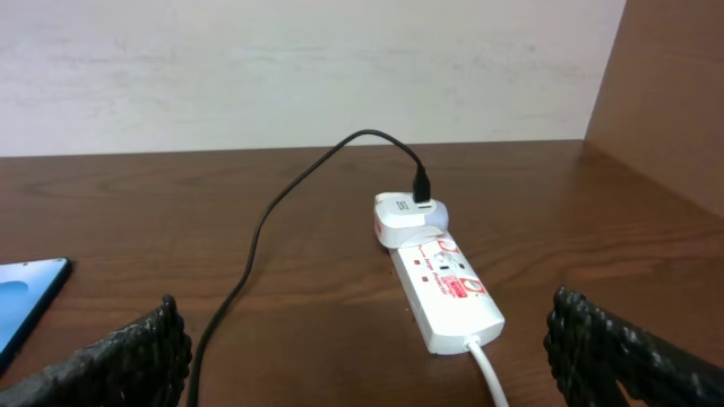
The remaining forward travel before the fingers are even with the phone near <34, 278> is 19 cm.
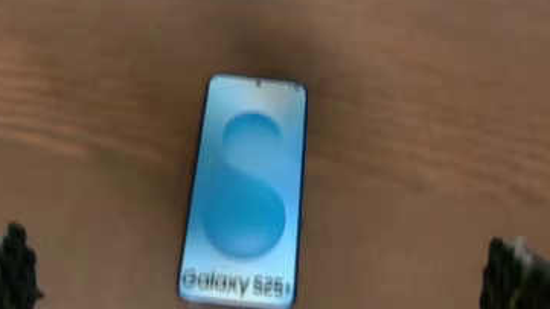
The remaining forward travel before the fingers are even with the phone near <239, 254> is 17 cm.
